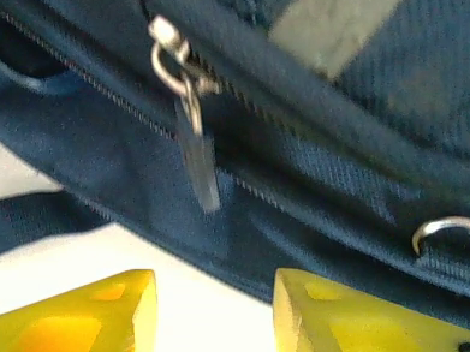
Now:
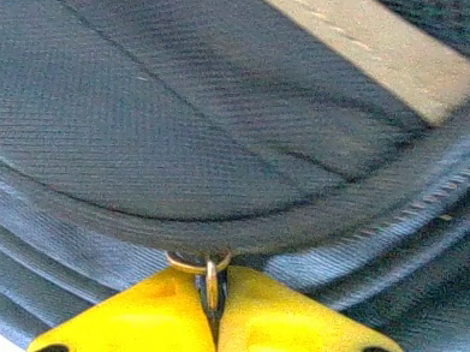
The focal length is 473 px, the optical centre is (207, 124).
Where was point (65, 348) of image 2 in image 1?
on the gripper
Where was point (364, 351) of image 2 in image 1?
on the gripper
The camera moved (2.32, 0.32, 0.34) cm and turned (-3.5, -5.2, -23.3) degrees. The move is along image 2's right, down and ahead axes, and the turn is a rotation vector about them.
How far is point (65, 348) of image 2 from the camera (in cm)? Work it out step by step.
Same point in image 1: it moves with the camera, so can't triangulate
Estimated depth ~ 6.3 cm
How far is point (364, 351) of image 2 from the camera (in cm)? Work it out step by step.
Same point in image 1: it moves with the camera, so can't triangulate
Estimated depth ~ 6.2 cm
